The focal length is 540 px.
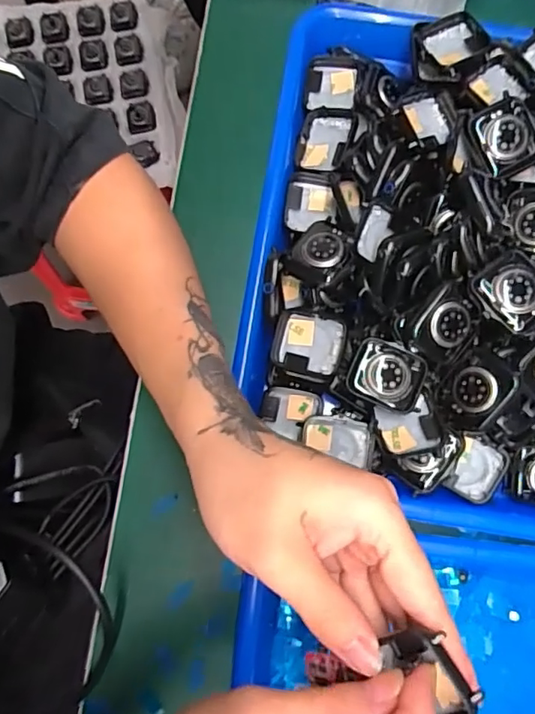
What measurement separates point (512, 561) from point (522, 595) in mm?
32

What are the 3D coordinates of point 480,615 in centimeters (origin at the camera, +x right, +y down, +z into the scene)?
(12.3, 14.9, 30.8)

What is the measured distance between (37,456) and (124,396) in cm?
9.9

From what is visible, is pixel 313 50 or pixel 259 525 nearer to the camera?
pixel 259 525

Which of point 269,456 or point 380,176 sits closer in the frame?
point 269,456

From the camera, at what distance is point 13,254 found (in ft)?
1.10

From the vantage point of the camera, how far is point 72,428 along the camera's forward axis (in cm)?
45.6

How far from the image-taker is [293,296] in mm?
342

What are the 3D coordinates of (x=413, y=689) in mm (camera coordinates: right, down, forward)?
(53, 122, 196)

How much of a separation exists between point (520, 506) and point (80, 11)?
0.82m

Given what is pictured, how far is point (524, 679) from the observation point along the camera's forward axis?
30.2cm

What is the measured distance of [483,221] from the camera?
0.29 meters

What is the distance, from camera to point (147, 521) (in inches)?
13.30

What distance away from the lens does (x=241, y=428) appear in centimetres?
24.2

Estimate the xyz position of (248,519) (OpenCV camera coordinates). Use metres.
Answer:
(-0.008, 0.066, 0.217)

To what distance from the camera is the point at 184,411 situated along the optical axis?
249 millimetres

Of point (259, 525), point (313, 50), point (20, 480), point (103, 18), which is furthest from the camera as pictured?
point (103, 18)

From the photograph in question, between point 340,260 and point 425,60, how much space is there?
5.90 inches

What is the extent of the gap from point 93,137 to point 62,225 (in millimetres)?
54

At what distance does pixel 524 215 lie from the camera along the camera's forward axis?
1.027 ft

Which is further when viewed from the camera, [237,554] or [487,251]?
[487,251]

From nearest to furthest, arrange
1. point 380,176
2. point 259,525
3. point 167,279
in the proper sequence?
point 259,525
point 167,279
point 380,176

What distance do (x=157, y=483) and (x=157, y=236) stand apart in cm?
15.1
